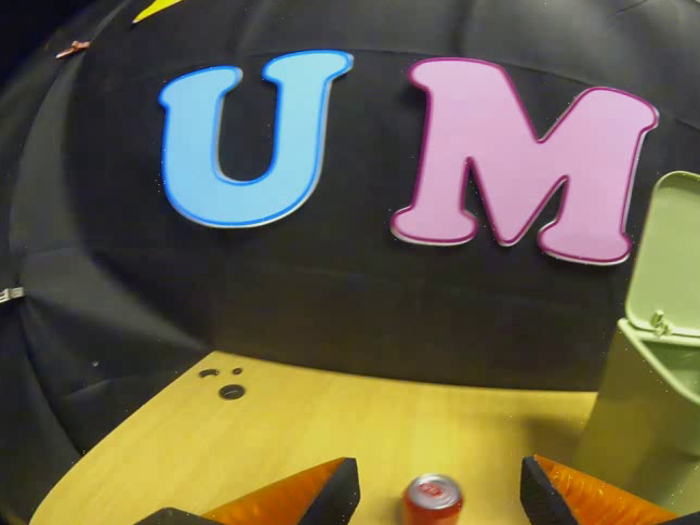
Is it more than 80 centimetres from the camera to the desk at pixel (347, 430)?
No.
Determine whether the spot at pixel (431, 365) or the spot at pixel (245, 108) is closer to the camera.
The spot at pixel (245, 108).
Which one's further back, the spot at pixel (207, 134) or the spot at pixel (331, 394)?
The spot at pixel (331, 394).
Find the depth of the spot at pixel (359, 286). Roughly is fine. Don't use digits.
Fifty-four centimetres.
Compute the depth of the spot at pixel (422, 158) in camera coordinates. Roughly is fine. Don't use digits.
Forty-five centimetres.
Camera-to-spot at pixel (474, 394) range? Roughly is fine. Don't use digits.
Fifty-seven centimetres.
Find the distance between the spot at pixel (474, 394) and the desk at pixel (347, 430). Roughly is fine. Don't use digits.
Twenty-five centimetres.
Let me check the distance from the spot at pixel (245, 108) to the spot at pixel (331, 394). Roughly is fine. Don't use digits.
Fifty-seven centimetres.
